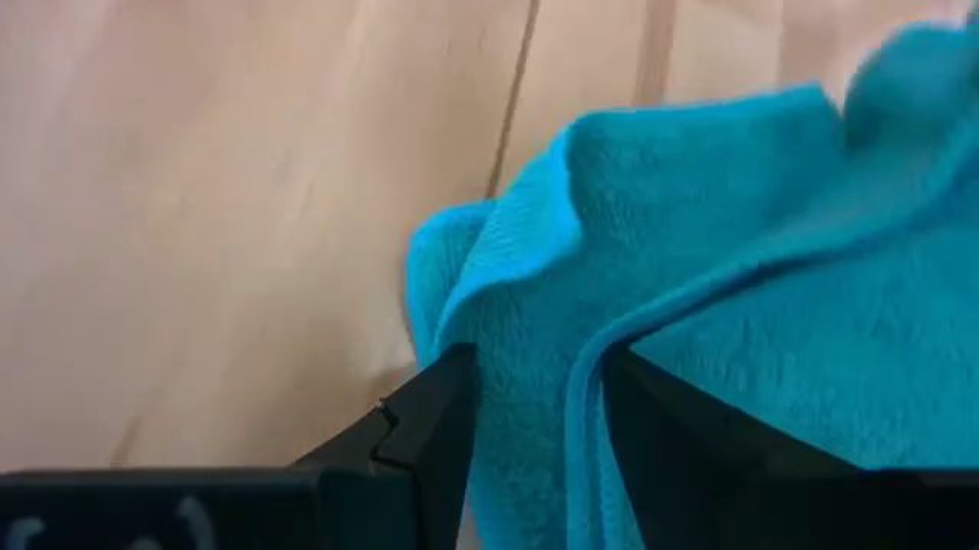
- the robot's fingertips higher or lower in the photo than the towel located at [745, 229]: lower
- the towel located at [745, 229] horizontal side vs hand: right
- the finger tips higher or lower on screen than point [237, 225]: lower
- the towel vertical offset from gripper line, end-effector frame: up by 2.4 centimetres
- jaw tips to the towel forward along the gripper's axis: 2.9 centimetres
